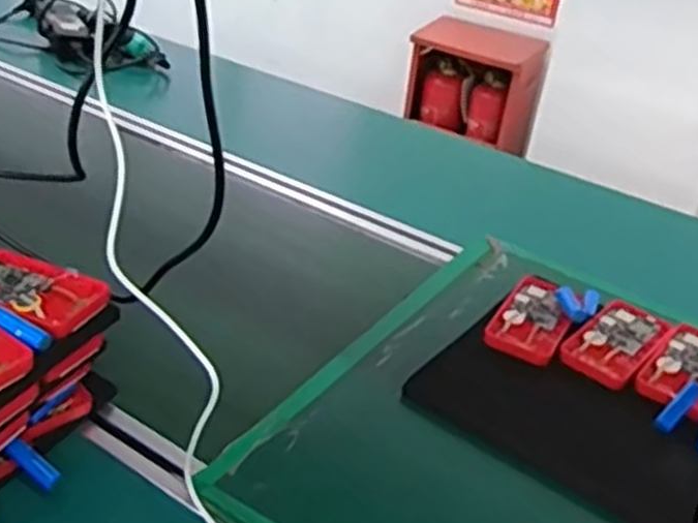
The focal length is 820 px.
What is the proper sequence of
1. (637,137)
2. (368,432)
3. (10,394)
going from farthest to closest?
(637,137) → (368,432) → (10,394)

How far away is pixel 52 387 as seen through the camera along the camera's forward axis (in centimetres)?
59.6

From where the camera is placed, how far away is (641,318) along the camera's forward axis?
32.14 inches

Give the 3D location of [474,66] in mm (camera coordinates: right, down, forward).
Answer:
(352, -551, 2372)

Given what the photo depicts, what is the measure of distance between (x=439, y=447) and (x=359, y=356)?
0.363 ft

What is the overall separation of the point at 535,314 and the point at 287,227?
33.4 cm

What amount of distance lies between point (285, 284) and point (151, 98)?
0.561 meters

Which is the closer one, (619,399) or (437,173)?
(619,399)

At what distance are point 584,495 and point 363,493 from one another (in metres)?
0.178

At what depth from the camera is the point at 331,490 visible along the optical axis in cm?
63.2

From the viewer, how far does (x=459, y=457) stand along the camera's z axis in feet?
2.239

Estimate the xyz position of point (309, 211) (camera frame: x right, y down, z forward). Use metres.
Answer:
(-0.048, -0.061, 1.001)

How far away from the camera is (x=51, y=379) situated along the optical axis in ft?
1.924

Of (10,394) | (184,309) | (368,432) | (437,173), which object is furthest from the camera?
(437,173)

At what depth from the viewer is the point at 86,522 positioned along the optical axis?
570 millimetres

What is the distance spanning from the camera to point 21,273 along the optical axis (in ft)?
2.105

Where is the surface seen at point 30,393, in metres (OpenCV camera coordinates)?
(-0.226, 0.093, 0.570)

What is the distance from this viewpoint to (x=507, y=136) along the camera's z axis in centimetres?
229.8

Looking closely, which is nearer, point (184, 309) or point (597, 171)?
point (184, 309)

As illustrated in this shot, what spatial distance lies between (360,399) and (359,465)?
0.061 metres

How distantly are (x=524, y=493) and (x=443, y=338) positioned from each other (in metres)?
0.172

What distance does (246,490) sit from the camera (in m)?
0.603

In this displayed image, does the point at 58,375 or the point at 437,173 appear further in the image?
the point at 437,173
